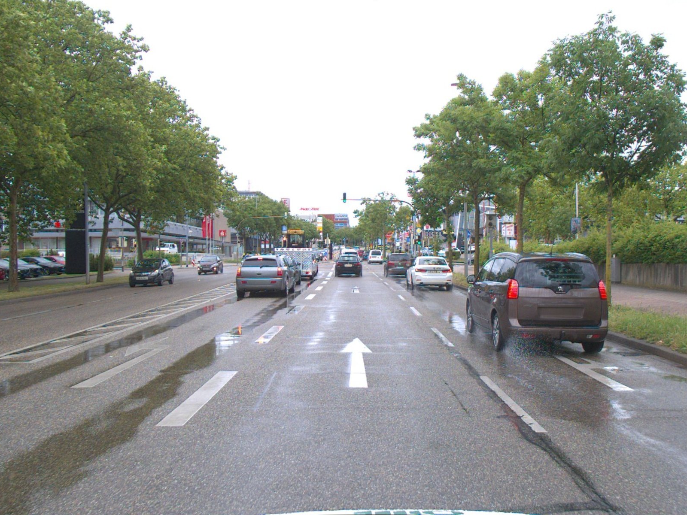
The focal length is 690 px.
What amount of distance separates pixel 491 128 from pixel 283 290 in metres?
9.24

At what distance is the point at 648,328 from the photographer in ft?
40.7

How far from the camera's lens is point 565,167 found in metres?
16.8

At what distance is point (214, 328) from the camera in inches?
587

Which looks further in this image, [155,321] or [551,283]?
[155,321]

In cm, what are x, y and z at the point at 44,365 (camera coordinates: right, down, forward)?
(-426, 147, 1007)

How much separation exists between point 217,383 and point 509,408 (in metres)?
3.48

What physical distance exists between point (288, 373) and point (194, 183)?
39.8 m

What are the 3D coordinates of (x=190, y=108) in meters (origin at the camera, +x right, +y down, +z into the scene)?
(-11.19, -10.43, 51.45)

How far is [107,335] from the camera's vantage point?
13.6 metres

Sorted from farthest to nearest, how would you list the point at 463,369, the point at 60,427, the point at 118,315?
the point at 118,315 → the point at 463,369 → the point at 60,427

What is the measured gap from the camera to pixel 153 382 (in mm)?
8419

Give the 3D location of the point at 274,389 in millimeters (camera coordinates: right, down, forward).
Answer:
(-807, 1478, 8155)

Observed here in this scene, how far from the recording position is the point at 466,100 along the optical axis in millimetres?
24739

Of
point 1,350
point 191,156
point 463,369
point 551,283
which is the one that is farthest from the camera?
point 191,156

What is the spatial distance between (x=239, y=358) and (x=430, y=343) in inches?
143

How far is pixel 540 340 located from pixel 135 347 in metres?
6.63

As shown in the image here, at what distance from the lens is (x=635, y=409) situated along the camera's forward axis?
7066 mm

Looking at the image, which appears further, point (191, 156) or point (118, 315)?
point (191, 156)

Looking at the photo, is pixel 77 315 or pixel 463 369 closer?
pixel 463 369

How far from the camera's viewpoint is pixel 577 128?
15.4 metres

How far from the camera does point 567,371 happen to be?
10.0m

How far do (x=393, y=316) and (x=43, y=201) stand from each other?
3169 cm
